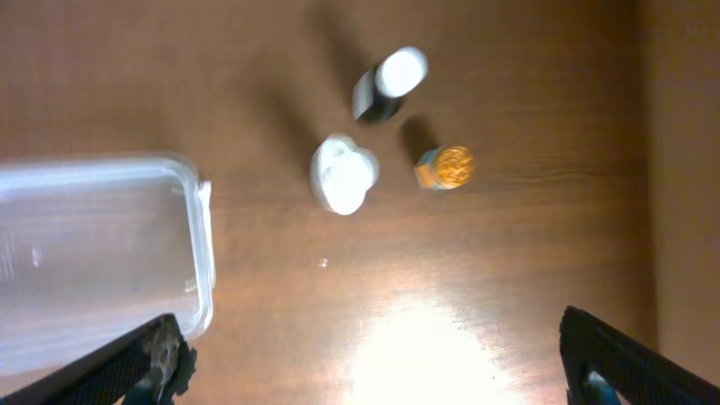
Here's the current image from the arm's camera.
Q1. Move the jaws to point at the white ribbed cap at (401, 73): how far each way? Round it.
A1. 0.03 meters to the right and 0.04 meters up.

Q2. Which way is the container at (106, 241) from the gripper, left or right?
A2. Left.

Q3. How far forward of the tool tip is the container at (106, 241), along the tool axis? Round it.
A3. ~0.22 meters.

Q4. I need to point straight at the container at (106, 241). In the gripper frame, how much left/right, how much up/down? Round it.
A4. 0.24 meters to the left and 0.10 meters down.

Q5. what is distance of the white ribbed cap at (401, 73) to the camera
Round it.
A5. ~0.28 meters.

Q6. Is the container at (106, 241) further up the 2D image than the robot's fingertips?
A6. Yes.

